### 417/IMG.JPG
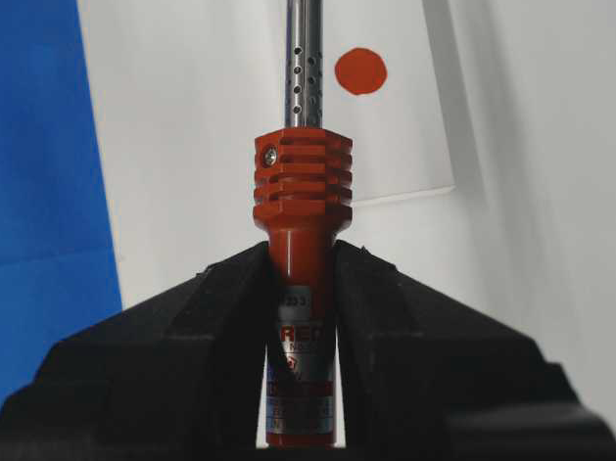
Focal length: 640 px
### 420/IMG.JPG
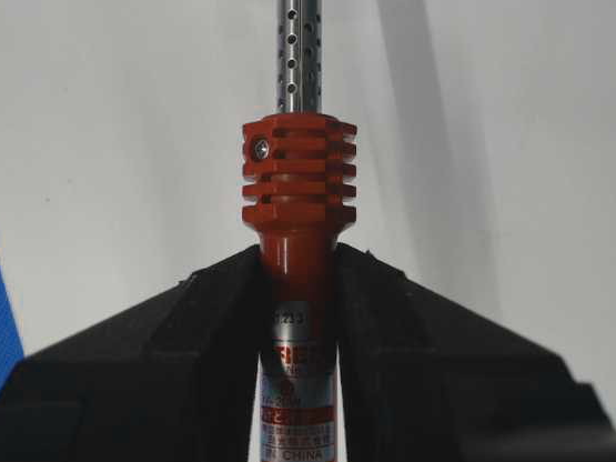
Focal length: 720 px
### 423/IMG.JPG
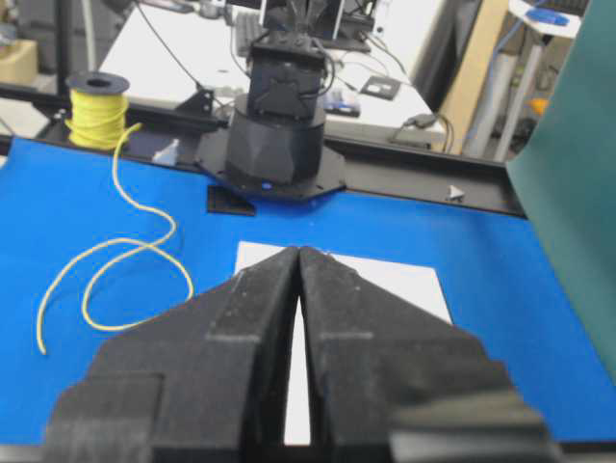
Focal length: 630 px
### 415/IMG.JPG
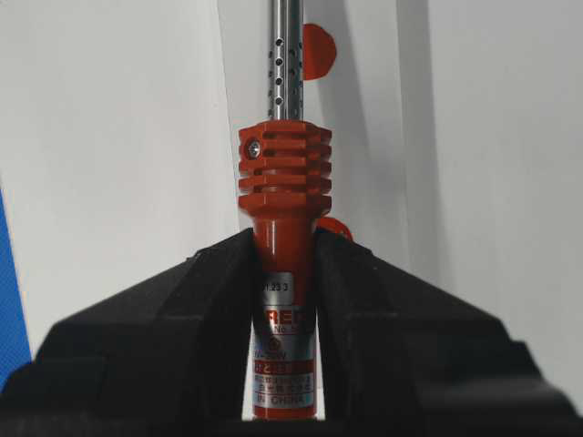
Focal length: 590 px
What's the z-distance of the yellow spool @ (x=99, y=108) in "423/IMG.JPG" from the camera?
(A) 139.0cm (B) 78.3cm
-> (B) 78.3cm
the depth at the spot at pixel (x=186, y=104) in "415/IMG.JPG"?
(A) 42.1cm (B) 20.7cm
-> (B) 20.7cm
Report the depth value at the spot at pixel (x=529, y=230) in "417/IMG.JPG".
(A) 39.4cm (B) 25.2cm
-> (B) 25.2cm
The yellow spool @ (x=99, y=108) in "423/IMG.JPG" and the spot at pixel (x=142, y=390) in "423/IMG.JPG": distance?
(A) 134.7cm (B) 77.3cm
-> (B) 77.3cm
